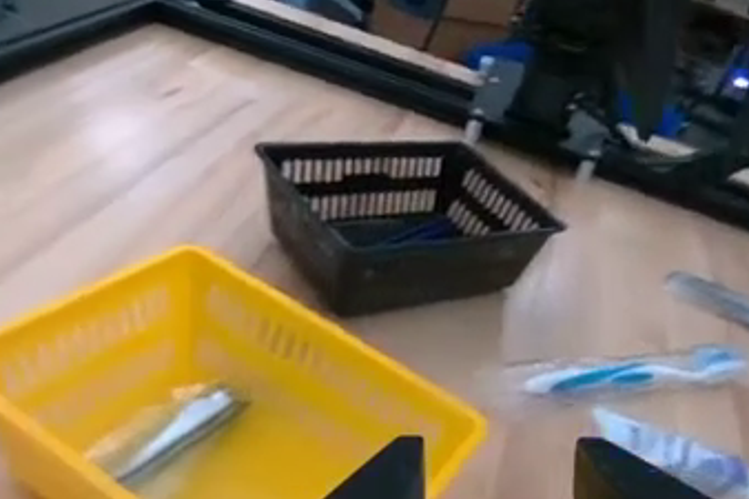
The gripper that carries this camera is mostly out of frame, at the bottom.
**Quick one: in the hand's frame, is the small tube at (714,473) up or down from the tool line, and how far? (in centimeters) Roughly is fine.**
12 centimeters down

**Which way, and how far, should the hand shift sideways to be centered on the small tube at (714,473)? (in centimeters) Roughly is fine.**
12 centimeters to the right

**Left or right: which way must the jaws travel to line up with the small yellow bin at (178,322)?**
left

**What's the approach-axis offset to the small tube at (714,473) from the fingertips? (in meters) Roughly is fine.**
0.21 meters

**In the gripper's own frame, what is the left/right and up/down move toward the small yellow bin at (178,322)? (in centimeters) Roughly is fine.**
12 centimeters to the left / 4 centimeters down

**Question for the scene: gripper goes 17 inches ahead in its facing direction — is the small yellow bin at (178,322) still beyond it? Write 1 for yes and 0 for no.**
0

